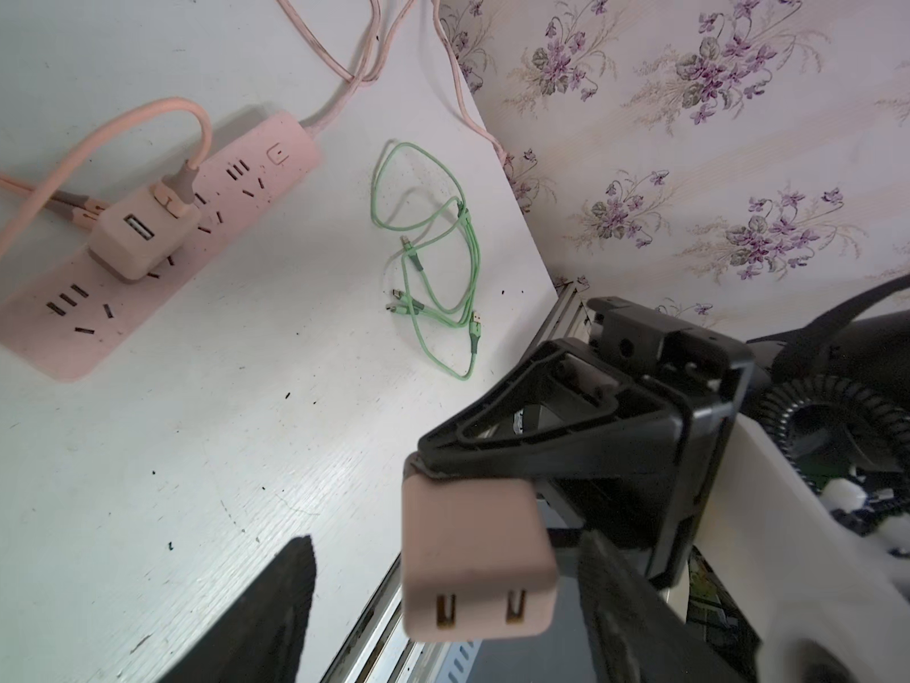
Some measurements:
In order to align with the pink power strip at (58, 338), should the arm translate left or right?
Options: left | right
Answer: left
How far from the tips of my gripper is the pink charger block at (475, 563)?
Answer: 1.1cm
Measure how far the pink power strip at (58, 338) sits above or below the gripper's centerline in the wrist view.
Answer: 0.2cm up
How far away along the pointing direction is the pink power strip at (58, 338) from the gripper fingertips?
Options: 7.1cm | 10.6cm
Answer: 10.6cm
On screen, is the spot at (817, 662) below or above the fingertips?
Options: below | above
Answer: below
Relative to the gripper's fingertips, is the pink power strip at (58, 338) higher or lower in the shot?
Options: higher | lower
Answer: higher
